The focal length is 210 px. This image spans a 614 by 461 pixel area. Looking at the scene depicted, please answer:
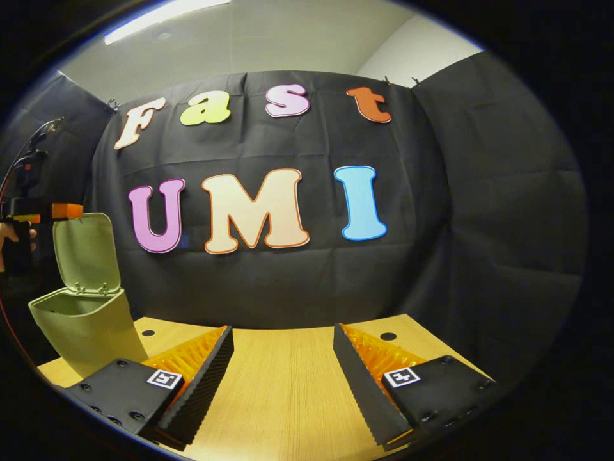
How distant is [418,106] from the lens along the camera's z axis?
81.3 cm

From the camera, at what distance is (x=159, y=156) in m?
0.637

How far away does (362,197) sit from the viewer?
2.378ft

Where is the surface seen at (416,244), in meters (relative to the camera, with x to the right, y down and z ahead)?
(0.444, 0.059, 0.739)

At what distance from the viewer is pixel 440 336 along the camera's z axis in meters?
0.740

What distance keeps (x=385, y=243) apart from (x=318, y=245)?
0.257 meters

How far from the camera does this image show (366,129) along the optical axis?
0.757 m

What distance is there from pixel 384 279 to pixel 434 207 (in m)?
0.416

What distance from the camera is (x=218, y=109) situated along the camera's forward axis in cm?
68.5

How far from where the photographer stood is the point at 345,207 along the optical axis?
718 mm

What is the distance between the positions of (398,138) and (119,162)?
4.282 ft

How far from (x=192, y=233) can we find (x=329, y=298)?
0.560 m

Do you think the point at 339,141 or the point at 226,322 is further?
the point at 339,141

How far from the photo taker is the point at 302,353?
512 millimetres

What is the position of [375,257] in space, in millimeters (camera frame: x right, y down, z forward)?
(253, 111, 719)

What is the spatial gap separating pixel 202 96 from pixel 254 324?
3.851 feet

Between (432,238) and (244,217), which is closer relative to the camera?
(244,217)

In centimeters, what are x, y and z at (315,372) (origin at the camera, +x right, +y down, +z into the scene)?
(3.6, 42.1, 41.7)

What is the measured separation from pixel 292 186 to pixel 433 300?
83.0cm

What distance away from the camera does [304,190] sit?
709 millimetres
